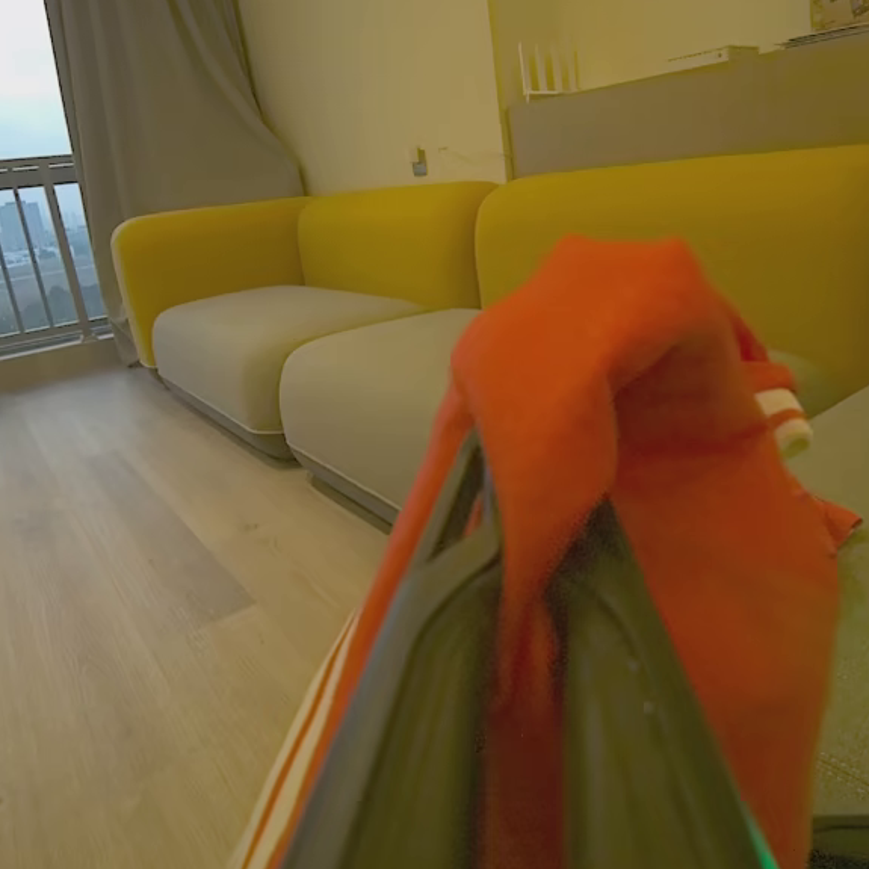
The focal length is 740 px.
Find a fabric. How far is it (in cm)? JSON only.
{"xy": [174, 141], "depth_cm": 330.9}
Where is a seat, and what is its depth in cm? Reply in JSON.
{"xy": [227, 337], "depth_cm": 200.9}
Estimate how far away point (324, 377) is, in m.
1.568
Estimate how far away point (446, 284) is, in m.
2.145
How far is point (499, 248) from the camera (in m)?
1.979
